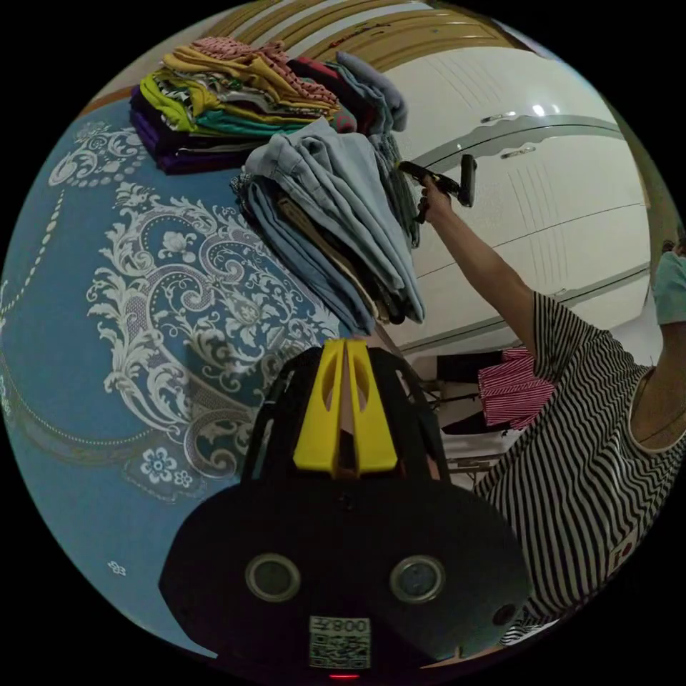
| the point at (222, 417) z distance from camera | 215 mm |
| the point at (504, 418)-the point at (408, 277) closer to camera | The point at (408, 277) |
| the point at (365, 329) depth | 460 mm |
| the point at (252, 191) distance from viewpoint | 266 mm |
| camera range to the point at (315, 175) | 218 mm |
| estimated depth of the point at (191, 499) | 146 mm |
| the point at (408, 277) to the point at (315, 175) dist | 234 mm |
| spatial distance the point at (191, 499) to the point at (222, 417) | 111 mm |
